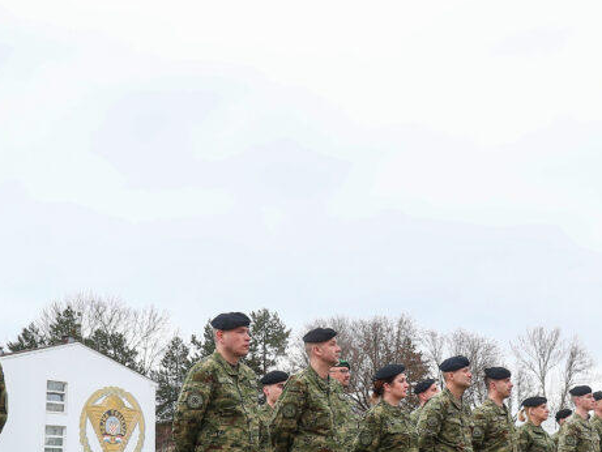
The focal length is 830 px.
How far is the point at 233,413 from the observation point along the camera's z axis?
17.7ft

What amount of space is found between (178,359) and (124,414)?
62.1 feet

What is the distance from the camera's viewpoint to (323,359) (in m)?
6.42

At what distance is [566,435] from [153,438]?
39.8 meters

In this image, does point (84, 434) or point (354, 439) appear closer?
point (354, 439)

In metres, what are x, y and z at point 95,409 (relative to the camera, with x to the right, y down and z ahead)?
(-10.68, 9.66, 43.70)

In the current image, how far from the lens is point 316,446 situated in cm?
609

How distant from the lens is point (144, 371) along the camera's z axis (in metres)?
56.9

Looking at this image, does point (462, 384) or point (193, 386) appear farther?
point (462, 384)

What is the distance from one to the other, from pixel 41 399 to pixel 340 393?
37.6m

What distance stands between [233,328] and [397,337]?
4506 cm

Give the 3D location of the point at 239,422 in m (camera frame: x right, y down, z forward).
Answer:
(-0.40, 1.29, 5.38)

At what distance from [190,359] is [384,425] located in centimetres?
5804

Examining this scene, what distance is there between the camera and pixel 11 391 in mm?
39422

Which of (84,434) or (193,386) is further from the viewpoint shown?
(84,434)

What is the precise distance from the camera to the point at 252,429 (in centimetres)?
542

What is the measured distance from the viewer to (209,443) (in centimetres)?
533

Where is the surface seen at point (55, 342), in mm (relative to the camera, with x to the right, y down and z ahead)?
(-16560, 8035, 57241)

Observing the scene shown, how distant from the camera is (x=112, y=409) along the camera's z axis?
44.5 meters

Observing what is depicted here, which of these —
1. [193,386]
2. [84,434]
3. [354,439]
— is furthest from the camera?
[84,434]

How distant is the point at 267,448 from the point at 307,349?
143cm

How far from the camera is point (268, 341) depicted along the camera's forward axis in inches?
2381

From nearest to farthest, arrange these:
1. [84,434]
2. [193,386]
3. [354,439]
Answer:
[193,386] → [354,439] → [84,434]
